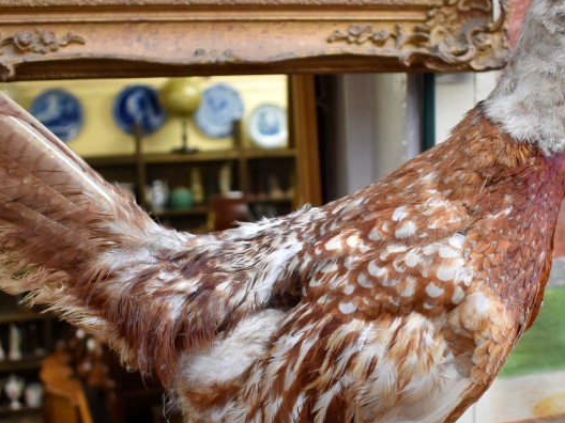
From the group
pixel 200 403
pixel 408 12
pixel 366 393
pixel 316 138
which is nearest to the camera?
pixel 366 393

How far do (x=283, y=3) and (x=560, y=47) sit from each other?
0.56 m

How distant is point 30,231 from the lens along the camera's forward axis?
3.16ft

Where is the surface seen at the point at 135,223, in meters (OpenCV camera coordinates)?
(-0.20, 0.02, 1.03)

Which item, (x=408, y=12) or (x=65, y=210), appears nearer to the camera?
(x=65, y=210)

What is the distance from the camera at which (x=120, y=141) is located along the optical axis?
4.29 metres

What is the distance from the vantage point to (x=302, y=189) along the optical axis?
1876 millimetres

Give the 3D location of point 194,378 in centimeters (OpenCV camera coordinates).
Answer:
(-11, 21, 95)

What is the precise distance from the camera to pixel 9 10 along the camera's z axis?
1.23 metres

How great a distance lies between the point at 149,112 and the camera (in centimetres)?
423

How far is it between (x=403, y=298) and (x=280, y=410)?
19cm

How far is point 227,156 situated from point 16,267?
3.26 metres

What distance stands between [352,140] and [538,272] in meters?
0.80

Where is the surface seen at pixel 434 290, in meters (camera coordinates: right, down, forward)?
(0.17, 0.09, 0.83)

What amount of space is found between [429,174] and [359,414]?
1.03ft

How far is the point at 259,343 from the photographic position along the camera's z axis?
2.99 ft

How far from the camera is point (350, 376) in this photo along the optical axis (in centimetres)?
82

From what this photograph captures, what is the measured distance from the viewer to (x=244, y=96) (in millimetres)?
4258

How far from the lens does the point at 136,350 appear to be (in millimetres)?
994

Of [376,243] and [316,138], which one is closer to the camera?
[376,243]

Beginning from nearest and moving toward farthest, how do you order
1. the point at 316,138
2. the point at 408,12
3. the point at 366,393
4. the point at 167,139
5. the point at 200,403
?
1. the point at 366,393
2. the point at 200,403
3. the point at 408,12
4. the point at 316,138
5. the point at 167,139

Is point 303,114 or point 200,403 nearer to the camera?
point 200,403

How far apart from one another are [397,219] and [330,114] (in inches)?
34.3
